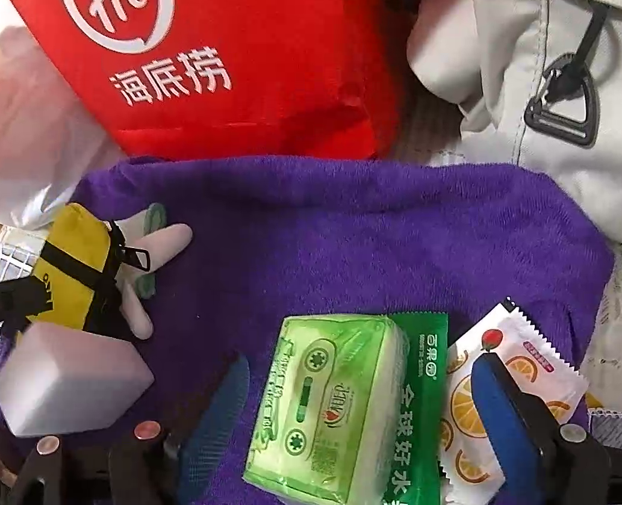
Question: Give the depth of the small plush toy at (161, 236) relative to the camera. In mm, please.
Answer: The small plush toy at (161, 236) lies at roughly 218 millimeters from the camera.

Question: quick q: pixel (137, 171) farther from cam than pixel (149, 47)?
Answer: Yes.

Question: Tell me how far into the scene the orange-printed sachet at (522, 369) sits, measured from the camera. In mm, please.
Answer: From where the picture was taken, the orange-printed sachet at (522, 369) is about 114 millimeters away.

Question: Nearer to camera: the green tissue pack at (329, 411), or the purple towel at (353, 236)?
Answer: Out of the green tissue pack at (329, 411) and the purple towel at (353, 236), closest to the camera is the green tissue pack.

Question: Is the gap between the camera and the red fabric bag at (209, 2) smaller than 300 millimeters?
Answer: Yes.

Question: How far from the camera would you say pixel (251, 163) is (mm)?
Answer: Pixel (251, 163) lies at roughly 203 millimeters from the camera.

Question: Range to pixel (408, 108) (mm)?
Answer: The camera's distance to pixel (408, 108) comes out to 220 millimeters.

